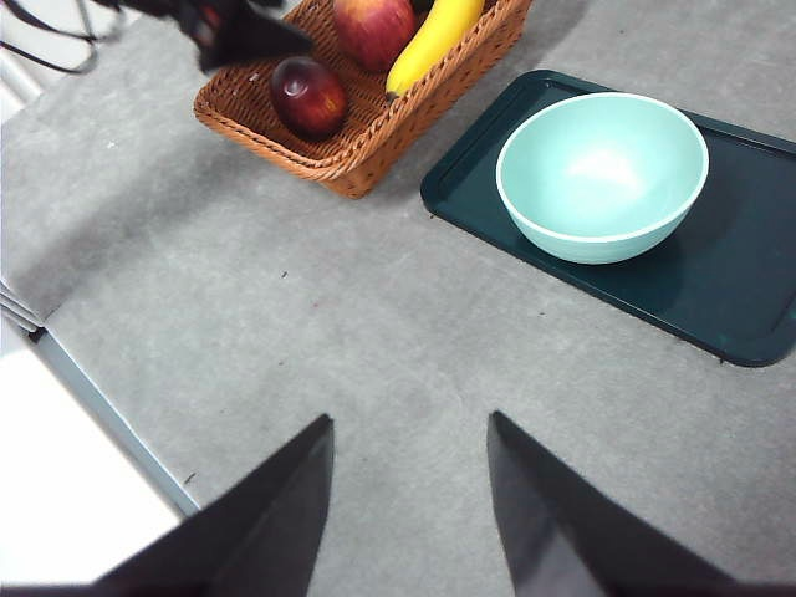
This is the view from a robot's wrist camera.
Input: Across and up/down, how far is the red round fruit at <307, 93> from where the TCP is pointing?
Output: 81 mm left, 61 mm up
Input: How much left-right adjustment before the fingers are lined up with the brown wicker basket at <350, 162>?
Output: 41 mm left
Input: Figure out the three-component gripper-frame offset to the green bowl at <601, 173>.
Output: 135 mm right, 10 mm up, 293 mm forward
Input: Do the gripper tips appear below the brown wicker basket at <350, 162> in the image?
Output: yes
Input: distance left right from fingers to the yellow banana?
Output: 10 mm right
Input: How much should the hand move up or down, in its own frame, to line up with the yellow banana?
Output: 93 mm up
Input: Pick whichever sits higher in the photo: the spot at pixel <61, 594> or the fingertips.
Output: the fingertips
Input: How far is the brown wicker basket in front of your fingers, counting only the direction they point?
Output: 295 mm
